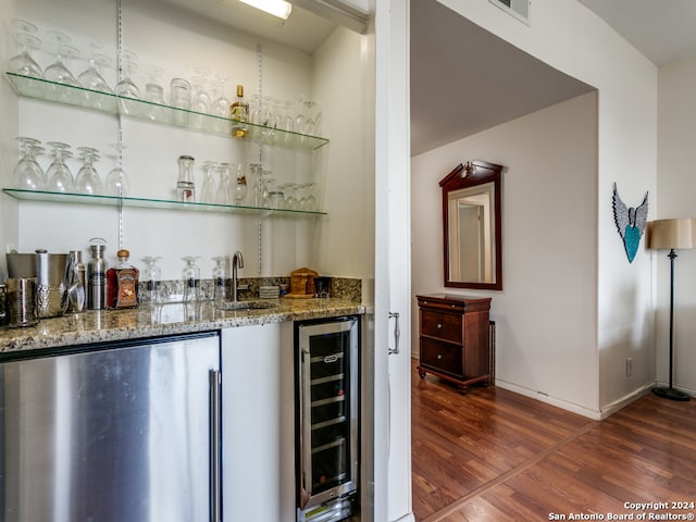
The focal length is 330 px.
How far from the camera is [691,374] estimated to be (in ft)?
9.75

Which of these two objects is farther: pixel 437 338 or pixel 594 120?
pixel 437 338

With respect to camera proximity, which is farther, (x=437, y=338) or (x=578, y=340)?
(x=437, y=338)

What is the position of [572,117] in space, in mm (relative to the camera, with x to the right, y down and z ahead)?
(1841, -1172, 2730)

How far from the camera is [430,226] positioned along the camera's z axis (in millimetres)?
4070

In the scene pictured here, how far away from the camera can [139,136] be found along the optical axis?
65.9 inches

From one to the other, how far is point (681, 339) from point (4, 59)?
4912 millimetres

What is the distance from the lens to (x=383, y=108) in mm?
1299

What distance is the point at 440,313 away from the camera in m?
3.28

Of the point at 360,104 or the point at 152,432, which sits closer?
the point at 152,432

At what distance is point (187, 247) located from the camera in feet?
5.82

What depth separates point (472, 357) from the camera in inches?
123

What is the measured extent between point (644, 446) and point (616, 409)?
57 cm

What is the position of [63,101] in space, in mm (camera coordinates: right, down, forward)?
(-1273, -713, 1491)

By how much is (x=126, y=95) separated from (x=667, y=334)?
181 inches

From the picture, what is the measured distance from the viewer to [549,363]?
9.43ft

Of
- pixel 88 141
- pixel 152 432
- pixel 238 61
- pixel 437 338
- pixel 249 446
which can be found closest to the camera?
pixel 152 432

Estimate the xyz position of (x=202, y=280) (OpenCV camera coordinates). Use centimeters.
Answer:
(-78, 10, 180)

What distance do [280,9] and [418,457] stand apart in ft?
8.84

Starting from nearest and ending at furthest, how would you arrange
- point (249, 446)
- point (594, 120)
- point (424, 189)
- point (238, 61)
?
point (249, 446) < point (238, 61) < point (594, 120) < point (424, 189)

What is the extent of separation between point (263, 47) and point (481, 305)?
2.76 metres

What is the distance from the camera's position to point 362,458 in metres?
1.47

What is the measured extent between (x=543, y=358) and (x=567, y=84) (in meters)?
2.21
